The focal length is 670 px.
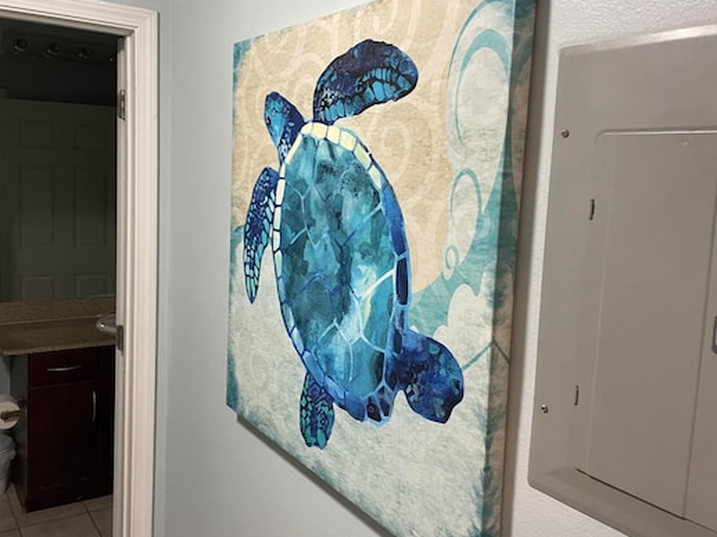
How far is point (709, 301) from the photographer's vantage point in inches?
25.7

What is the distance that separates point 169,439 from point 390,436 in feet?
4.02

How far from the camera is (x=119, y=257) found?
6.75ft

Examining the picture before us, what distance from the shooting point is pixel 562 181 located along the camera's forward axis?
784 mm

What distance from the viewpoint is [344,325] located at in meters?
1.13

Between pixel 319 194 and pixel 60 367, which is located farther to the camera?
pixel 60 367

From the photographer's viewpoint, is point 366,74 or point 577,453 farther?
point 366,74

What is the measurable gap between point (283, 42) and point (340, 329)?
57cm

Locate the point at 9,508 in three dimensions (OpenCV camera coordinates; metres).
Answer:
(-1.56, 1.07, 3.04)

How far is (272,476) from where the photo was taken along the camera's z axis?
148cm

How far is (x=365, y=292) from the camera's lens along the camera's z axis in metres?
1.08

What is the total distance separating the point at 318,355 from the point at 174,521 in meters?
1.13

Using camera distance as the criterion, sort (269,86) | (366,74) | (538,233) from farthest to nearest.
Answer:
(269,86)
(366,74)
(538,233)

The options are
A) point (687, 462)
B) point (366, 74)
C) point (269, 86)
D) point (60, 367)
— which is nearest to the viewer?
point (687, 462)

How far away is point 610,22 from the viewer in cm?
74

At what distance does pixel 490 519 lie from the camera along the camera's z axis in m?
0.89

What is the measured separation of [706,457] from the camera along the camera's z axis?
0.66 meters

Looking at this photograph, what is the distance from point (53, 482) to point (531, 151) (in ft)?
9.52

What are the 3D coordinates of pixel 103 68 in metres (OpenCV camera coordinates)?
(-1.30, -1.02, 3.39)

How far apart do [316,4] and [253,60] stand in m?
0.21

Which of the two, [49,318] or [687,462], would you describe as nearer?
[687,462]

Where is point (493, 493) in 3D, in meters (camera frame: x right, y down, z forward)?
(0.17, 0.29, 0.88)

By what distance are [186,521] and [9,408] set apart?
4.85 feet
